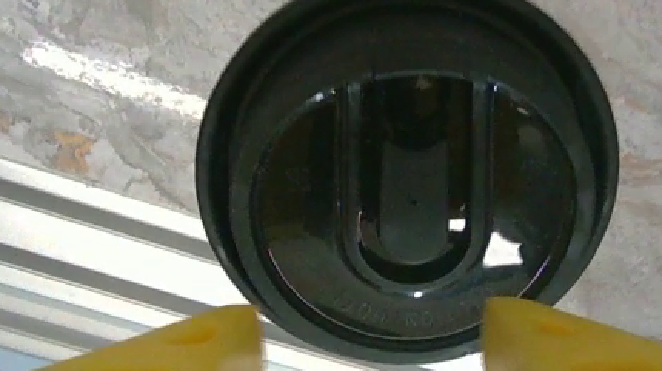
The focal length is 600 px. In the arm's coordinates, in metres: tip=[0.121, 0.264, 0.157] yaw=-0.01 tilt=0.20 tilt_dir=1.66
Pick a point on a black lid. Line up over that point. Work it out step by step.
Black lid: pixel (405, 165)
Spot straight below the gripper: (374, 254)
Offset right in the picture ≈ 0.006 m
Offset up in the picture ≈ 0.018 m
Picture right, in the arm's axes = (cos(yaw), sin(yaw)) = (cos(-0.01), sin(-0.01)) = (1.000, -0.010)
Picture up, in the arm's axes = (-sin(yaw), cos(yaw)) = (0.010, 1.000)
Move = offset right × picture right + offset up × picture up = 0.006 × (1.000, -0.010) + 0.018 × (0.010, 1.000) = (0.006, 0.018) m
Target = tip + move = (0.121, 0.264) + (0.006, 0.018) = (0.127, 0.282) m
Length of the move = √(0.006² + 0.018²) = 0.019 m
Lined up already (within 0.02 m)? 0.019 < 0.02, so yes
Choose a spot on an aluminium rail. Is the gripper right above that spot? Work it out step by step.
Aluminium rail: pixel (57, 240)
Spot straight below the gripper: (374, 254)
Offset right in the picture ≈ -0.136 m
Offset up in the picture ≈ -0.058 m (as if seen from straight overhead; perspective puts the point's pixel above the landing spot)
Picture right, in the arm's axes = (cos(yaw), sin(yaw)) = (cos(-0.01), sin(-0.01)) = (1.000, -0.010)
Picture up, in the arm's axes = (-sin(yaw), cos(yaw)) = (0.010, 1.000)
Move = offset right × picture right + offset up × picture up = -0.136 × (1.000, -0.010) + (-0.058) × (0.010, 1.000) = (-0.137, -0.057) m
Target = tip + move = (0.121, 0.264) + (-0.137, -0.057) = (-0.016, 0.207) m
Length of the move = √((-0.137)² + (-0.057)²) = 0.148 m
Lined up (within 0.02 m)? 0.148 ≥ 0.02, so no
